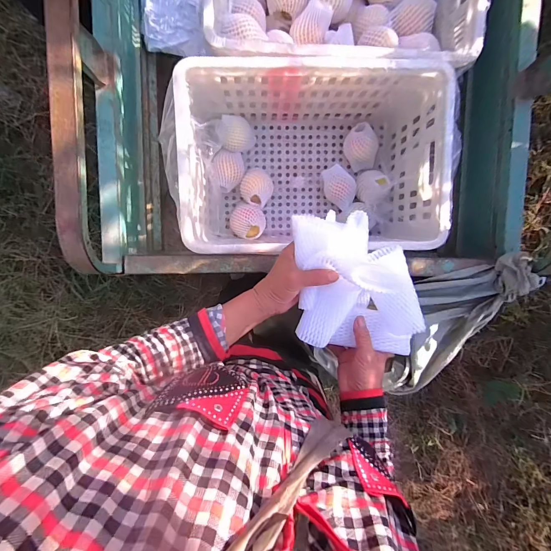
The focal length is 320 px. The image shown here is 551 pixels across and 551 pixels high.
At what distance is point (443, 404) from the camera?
1486 mm

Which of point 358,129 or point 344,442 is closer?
point 344,442

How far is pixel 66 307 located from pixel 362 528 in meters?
1.194

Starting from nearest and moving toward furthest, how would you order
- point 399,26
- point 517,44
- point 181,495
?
point 181,495, point 517,44, point 399,26

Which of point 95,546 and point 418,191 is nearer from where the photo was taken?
point 95,546

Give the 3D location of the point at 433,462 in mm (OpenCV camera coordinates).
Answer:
(731, 868, 1488)

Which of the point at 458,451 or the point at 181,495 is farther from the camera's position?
the point at 458,451

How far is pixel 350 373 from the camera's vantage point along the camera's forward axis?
480 mm

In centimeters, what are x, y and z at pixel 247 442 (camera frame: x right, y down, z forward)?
(-2.1, 12.8, 24.7)

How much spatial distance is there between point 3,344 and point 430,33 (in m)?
1.574

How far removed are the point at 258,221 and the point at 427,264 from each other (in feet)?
1.377

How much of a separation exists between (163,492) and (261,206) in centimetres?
73.8

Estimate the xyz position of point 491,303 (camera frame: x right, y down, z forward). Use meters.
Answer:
(0.459, 0.060, 0.680)

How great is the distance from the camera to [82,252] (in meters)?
0.518

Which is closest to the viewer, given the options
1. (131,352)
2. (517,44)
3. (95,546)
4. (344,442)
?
(95,546)

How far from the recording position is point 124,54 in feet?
2.300

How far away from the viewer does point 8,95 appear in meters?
1.161

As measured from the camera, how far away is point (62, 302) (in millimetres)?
1116

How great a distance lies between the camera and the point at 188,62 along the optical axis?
22.92 inches

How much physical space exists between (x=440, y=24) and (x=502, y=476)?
1764 mm

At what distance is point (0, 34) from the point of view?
41.52 inches

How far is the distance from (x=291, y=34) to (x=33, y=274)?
1.125 meters

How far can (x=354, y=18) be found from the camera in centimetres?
76.7
